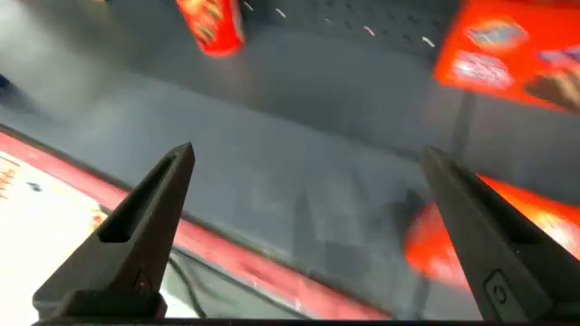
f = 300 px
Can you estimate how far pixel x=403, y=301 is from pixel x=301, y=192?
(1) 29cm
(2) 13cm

2

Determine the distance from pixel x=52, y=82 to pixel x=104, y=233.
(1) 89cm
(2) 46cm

2

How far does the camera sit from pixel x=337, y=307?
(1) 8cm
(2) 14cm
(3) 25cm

3

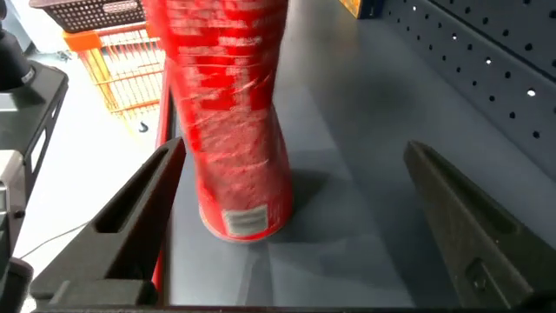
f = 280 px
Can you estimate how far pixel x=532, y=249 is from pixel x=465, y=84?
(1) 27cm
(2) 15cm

1

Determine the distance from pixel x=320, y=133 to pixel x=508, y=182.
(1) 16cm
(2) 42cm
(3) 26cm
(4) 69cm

1

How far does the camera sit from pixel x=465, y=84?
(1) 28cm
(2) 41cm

1

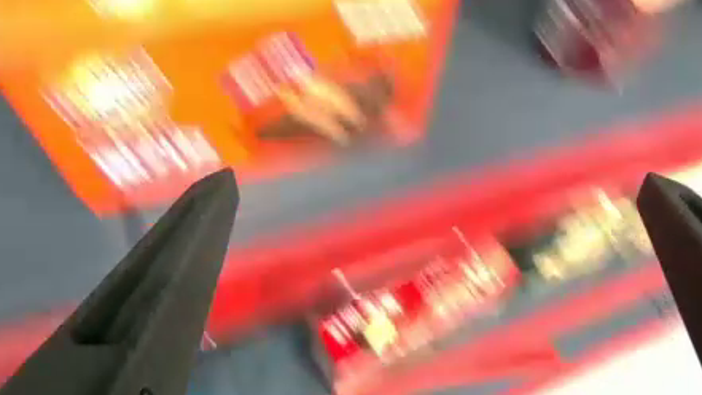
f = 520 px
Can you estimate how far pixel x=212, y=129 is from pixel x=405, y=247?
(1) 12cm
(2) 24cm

1

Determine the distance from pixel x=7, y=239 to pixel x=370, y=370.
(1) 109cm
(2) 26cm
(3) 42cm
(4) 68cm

3

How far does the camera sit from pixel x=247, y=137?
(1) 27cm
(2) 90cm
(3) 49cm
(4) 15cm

1

